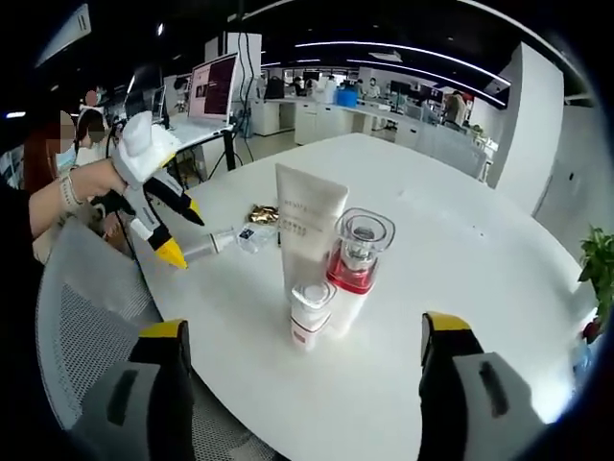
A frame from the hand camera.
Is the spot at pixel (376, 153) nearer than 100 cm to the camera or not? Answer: yes
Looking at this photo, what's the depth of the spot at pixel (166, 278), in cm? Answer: 27.1 cm
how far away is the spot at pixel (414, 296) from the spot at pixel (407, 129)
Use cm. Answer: 217.3 cm
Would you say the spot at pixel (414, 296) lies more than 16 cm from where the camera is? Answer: yes
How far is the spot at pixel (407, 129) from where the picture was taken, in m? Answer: 1.810 m
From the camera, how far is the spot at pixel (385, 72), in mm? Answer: 3567 mm
